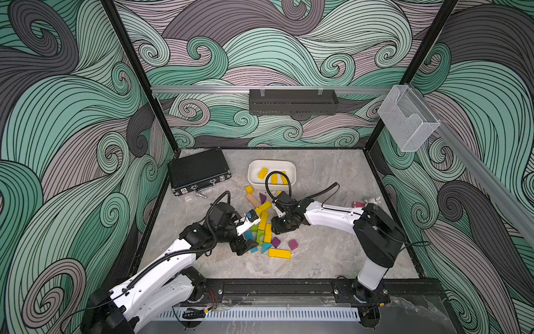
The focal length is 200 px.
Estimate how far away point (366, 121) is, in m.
1.137
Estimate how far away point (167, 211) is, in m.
0.968
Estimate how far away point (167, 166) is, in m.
1.072
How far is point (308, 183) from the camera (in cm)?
107.2
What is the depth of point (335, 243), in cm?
87.2
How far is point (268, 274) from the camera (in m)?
0.794
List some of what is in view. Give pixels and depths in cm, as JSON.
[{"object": "black base rail", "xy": [316, 291], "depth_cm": 75.8}, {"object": "purple triangle block", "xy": [262, 198], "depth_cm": 99.5}, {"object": "purple cube block", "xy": [275, 242], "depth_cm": 85.6}, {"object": "magenta cube block", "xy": [293, 244], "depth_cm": 86.3}, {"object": "black aluminium carrying case", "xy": [187, 173], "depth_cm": 104.0}, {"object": "white slotted cable duct", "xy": [327, 313], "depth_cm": 70.7}]
